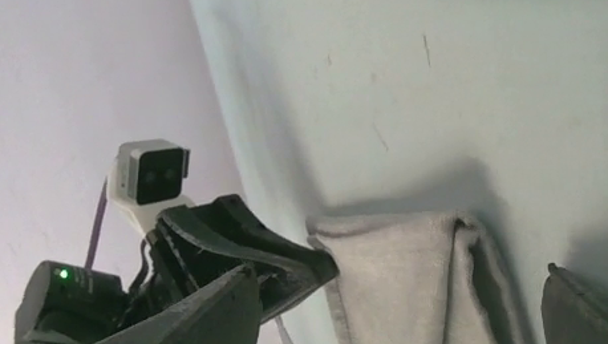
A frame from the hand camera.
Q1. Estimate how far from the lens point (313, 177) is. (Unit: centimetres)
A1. 38.6 centimetres

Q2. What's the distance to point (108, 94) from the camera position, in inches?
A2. 32.7 inches

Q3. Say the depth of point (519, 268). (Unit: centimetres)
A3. 16.2 centimetres

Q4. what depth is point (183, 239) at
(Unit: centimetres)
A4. 40.6 centimetres

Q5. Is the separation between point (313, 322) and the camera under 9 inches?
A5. Nope

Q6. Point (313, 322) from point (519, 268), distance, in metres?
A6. 0.438 metres

